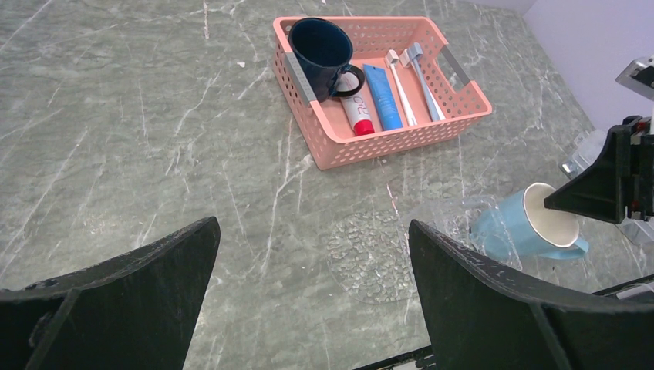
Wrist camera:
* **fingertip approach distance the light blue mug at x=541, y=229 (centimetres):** 13.9
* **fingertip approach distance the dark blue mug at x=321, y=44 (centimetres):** 38.8
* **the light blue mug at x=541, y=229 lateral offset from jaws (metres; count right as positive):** +0.271
